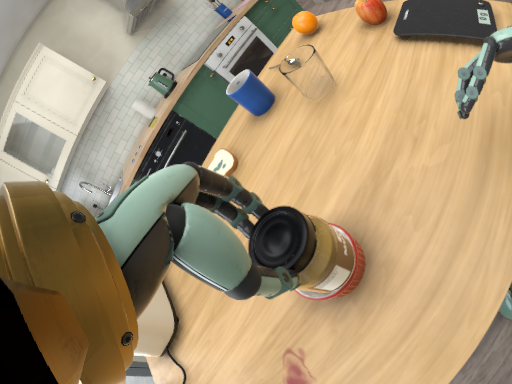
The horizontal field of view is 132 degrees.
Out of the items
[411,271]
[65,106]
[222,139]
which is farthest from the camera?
[65,106]

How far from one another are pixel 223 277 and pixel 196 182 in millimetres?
47

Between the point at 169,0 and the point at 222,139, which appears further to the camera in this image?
the point at 169,0

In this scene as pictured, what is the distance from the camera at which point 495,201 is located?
14.2 cm

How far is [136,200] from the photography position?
6.8cm

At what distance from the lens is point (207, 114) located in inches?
67.97

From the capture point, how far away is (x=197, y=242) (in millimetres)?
74

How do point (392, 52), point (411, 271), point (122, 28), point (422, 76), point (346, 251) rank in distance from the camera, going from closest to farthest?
point (346, 251) < point (411, 271) < point (422, 76) < point (392, 52) < point (122, 28)

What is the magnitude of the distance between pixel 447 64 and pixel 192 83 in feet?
5.534

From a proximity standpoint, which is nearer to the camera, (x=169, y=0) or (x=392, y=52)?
(x=392, y=52)

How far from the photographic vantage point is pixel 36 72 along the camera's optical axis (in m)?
0.961

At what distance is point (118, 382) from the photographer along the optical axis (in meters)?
0.031

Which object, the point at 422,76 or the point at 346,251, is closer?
the point at 346,251

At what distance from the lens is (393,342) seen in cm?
17.0

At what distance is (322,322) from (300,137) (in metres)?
0.309

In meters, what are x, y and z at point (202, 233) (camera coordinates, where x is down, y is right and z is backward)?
(0.015, -0.019, -0.076)

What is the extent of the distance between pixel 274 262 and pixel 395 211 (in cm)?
18.4

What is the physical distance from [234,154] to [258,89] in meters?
0.166

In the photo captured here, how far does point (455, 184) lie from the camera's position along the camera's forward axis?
186 millimetres

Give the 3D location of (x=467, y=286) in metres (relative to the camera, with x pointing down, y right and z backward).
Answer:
(0.096, 0.216, -0.139)

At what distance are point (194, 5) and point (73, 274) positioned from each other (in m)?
2.695

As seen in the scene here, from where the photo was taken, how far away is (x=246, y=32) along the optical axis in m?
1.581

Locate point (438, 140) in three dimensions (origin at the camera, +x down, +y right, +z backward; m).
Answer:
(-0.067, 0.237, -0.216)
